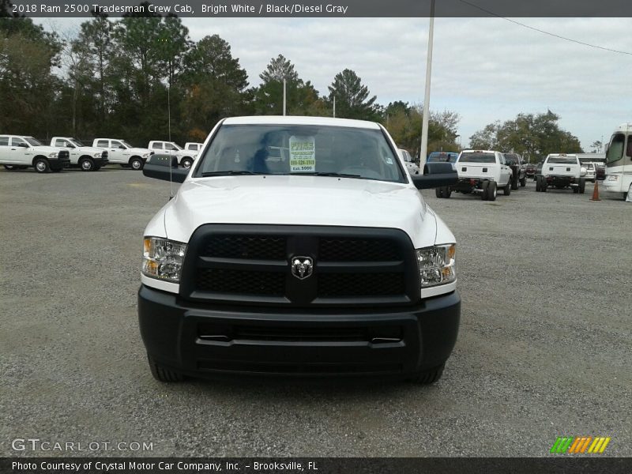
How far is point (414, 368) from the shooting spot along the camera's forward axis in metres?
3.02

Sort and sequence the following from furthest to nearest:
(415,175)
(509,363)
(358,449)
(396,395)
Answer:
(415,175)
(509,363)
(396,395)
(358,449)

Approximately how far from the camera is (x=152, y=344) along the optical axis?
3031 mm

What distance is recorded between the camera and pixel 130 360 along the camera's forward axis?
12.7 ft

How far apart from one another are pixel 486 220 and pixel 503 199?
787 cm

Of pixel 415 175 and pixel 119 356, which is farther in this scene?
pixel 415 175

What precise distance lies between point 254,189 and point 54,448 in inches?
72.2

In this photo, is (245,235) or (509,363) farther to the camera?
(509,363)

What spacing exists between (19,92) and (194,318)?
49469mm

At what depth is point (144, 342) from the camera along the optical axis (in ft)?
10.2

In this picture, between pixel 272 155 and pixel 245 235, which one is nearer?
pixel 245 235

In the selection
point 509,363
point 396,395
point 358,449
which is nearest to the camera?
point 358,449

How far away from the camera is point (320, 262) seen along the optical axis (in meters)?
2.89

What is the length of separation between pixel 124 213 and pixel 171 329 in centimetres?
1025

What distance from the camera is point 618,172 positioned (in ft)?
69.0

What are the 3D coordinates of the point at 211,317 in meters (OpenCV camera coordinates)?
(-0.56, 0.43, 2.85)

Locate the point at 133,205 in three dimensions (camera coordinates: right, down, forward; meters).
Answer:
(-4.83, -0.82, 14.17)

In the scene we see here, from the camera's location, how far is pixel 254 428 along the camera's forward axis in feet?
9.75

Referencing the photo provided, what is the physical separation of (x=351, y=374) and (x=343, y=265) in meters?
0.60

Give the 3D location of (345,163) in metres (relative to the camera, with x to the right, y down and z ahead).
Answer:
(0.24, -0.59, 4.29)

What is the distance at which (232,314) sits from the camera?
9.39 feet

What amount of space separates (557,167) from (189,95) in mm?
43535

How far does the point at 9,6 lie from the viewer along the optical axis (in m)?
51.2
